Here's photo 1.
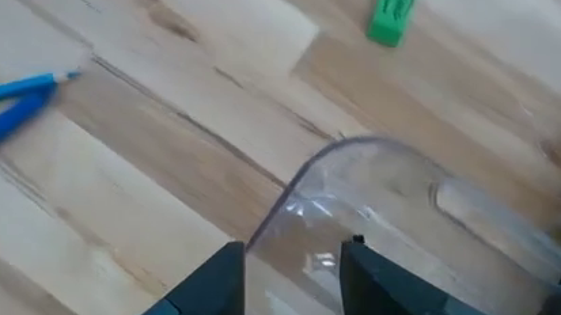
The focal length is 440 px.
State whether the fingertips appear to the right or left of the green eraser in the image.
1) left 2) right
1

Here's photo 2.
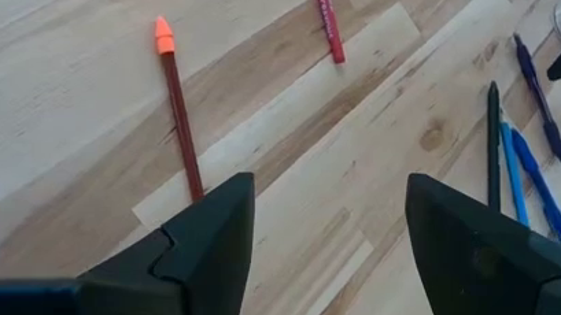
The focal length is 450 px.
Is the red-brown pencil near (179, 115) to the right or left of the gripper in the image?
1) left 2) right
1

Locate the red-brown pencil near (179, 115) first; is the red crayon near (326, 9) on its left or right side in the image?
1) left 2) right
2

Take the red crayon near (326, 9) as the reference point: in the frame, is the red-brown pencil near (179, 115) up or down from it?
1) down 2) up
1

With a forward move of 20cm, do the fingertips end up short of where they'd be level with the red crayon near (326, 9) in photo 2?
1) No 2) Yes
2

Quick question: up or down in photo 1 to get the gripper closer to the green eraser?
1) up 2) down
1

